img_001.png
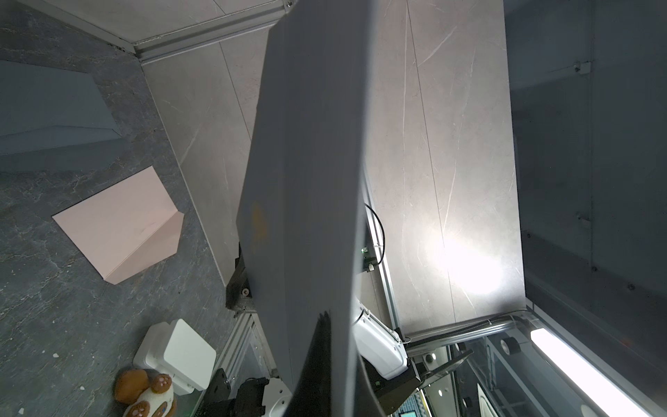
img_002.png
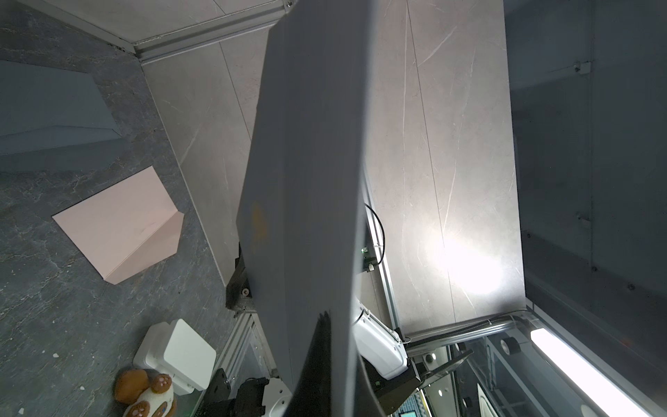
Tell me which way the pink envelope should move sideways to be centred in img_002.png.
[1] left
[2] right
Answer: 2
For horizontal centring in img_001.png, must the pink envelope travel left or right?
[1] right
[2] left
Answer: 1
